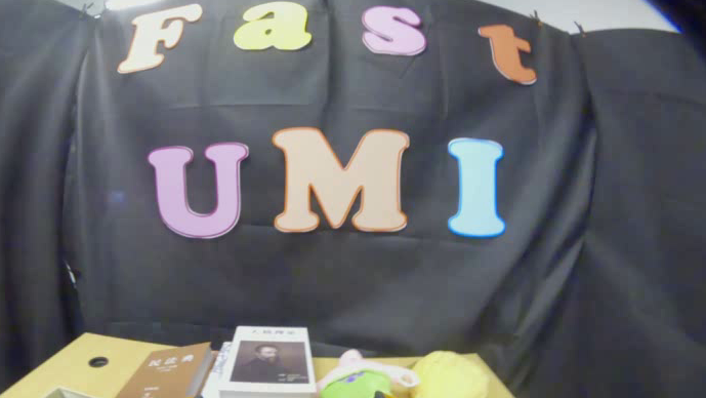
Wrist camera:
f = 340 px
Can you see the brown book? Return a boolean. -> True
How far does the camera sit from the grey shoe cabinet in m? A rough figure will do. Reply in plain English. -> No grey shoe cabinet in view, so I can't say.
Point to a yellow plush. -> (451, 384)
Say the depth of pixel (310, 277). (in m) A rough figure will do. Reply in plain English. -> Estimated at 0.92 m.
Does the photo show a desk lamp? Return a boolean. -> False
